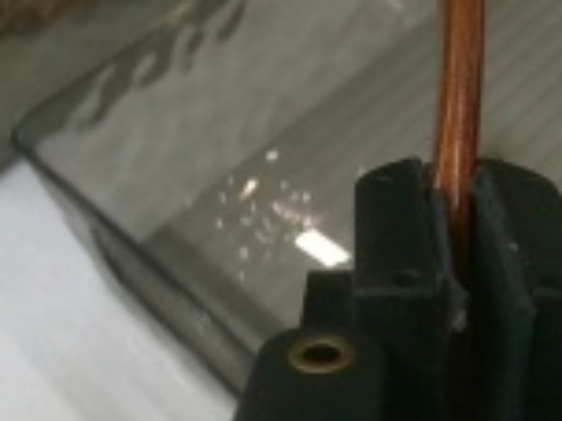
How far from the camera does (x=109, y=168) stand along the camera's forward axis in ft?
0.879

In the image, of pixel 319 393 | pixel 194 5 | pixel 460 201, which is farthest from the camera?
pixel 194 5

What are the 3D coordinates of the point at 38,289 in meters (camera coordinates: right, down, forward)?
(-0.084, 0.028, 0.294)

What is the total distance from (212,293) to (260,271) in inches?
0.70

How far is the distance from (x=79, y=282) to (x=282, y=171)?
0.083 meters

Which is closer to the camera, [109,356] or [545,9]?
[109,356]

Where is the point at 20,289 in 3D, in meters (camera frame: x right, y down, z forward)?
(-0.091, 0.028, 0.295)

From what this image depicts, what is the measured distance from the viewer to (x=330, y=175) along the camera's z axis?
0.301 meters

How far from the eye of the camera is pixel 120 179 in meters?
0.274

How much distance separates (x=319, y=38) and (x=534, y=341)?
24.5 centimetres

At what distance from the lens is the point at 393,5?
0.324 m

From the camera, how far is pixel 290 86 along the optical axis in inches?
12.12

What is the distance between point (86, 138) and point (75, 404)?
0.275 feet

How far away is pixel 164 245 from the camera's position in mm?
295

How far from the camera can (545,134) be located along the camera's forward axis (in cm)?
29.4

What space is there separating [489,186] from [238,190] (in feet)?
0.709

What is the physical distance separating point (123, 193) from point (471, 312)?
0.676 feet

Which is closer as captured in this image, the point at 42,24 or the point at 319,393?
the point at 319,393

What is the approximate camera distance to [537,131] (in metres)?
0.296

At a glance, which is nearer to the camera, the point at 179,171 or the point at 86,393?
the point at 86,393

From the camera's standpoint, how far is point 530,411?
0.243 feet

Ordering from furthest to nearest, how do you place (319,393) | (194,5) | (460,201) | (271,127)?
1. (271,127)
2. (194,5)
3. (460,201)
4. (319,393)

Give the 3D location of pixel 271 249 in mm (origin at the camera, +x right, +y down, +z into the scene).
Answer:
(-2, 13, 286)
